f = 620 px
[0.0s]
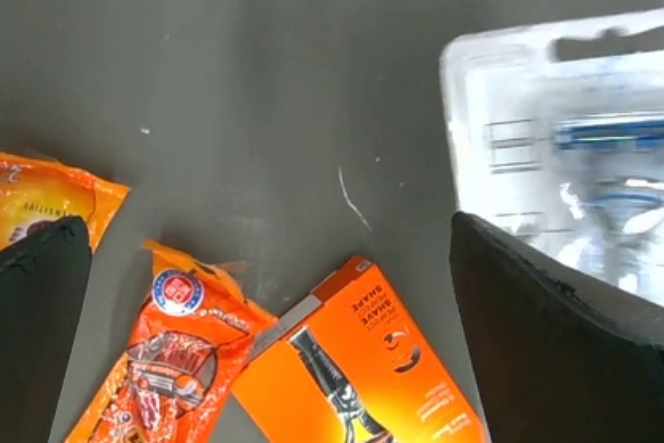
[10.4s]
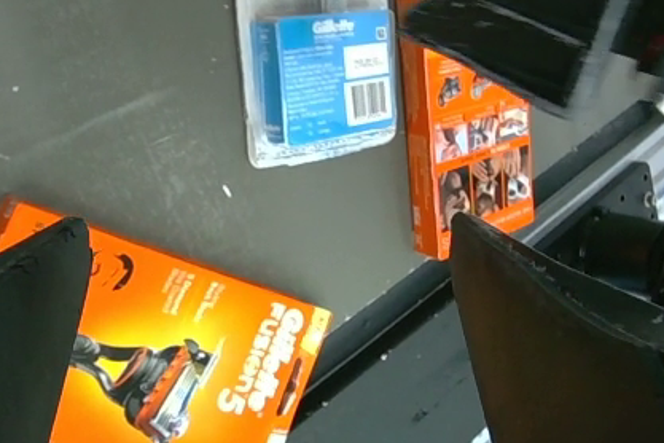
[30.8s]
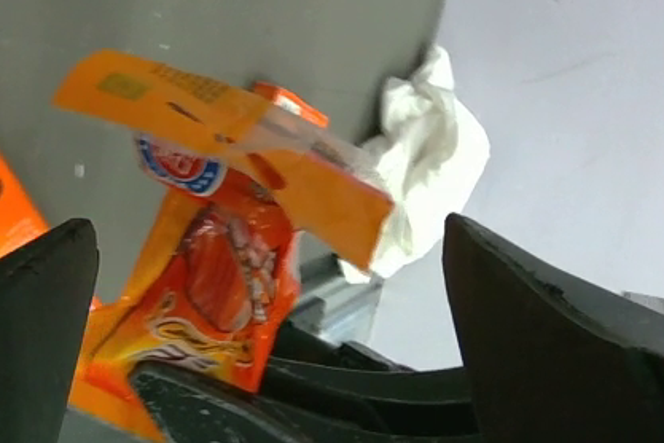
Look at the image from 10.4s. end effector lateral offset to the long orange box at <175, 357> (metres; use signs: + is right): -0.045
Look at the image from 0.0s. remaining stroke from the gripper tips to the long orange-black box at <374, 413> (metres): 0.027
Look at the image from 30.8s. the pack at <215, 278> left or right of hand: left
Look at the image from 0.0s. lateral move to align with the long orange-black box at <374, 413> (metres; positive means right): +0.060
